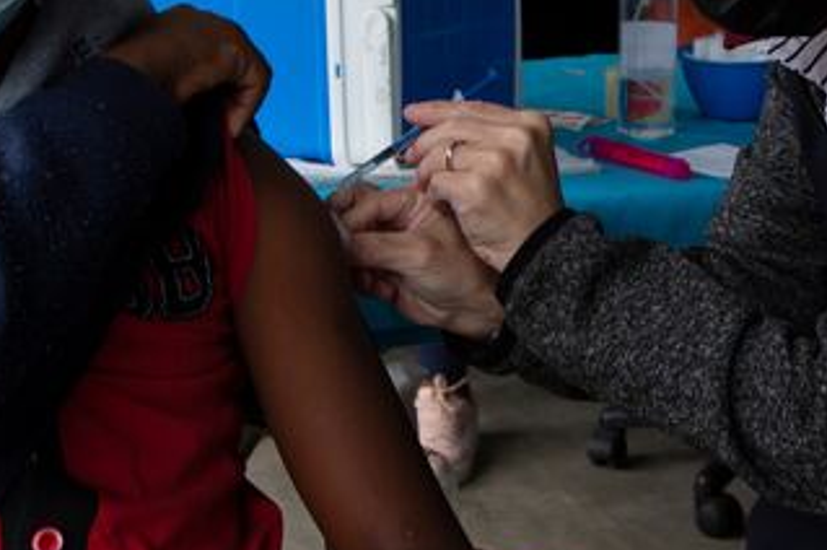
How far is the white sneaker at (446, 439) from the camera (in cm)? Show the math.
Edge pixels: (437, 374), (457, 490)
Physical size across the line of sight ≈ 22.3 cm
Size in the image = sqrt((457 - 437)^2 + (490 - 374)^2) = 118 px
Focal length ≈ 1670 px
Distance = focal length * physical size / size in the image = 1670 * 22.3 / 118 = 315.6 cm
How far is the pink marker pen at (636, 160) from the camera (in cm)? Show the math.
Edge pixels: (579, 142), (694, 173)
Physical size across the line of sight ≈ 14.3 cm
Size in the image = sqrt((694 - 579)^2 + (173 - 142)^2) = 119 px
Distance = focal length * physical size / size in the image = 1670 * 14.3 / 119 = 200.7 cm
